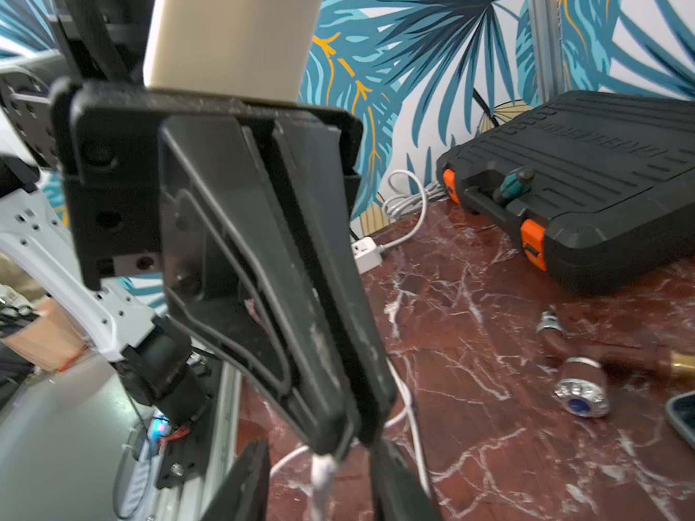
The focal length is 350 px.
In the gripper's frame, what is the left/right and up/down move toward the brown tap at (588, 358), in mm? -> right by 235 millimeters; down by 118 millimeters
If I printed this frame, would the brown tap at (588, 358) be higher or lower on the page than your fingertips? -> higher
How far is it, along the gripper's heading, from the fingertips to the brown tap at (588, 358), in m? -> 0.174 meters
